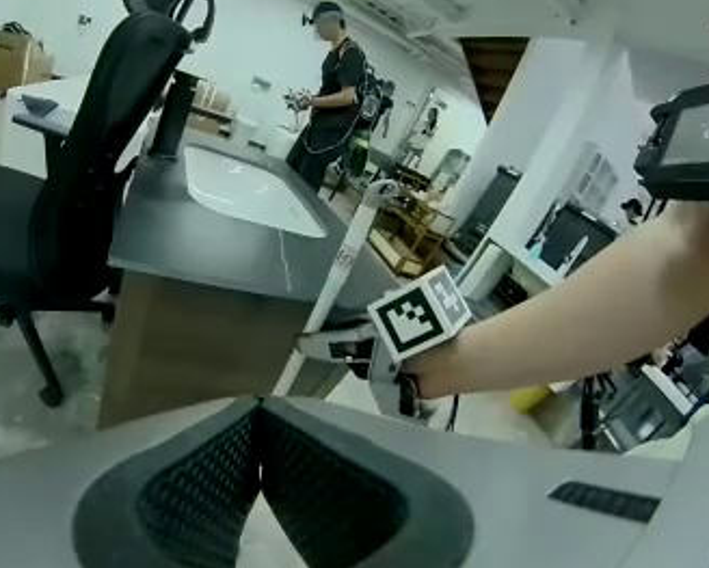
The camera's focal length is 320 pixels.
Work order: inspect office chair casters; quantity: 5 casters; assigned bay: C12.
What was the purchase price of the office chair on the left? The purchase price of the chair cannot be determined from the photo.
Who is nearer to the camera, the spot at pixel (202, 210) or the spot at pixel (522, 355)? The spot at pixel (522, 355)
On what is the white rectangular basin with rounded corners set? In the dark countertop.
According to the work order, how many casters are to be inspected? 5 casters
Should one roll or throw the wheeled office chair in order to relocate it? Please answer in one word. Roll
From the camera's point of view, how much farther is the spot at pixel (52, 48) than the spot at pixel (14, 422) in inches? 72.1 inches
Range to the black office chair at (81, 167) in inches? 15.7 inches
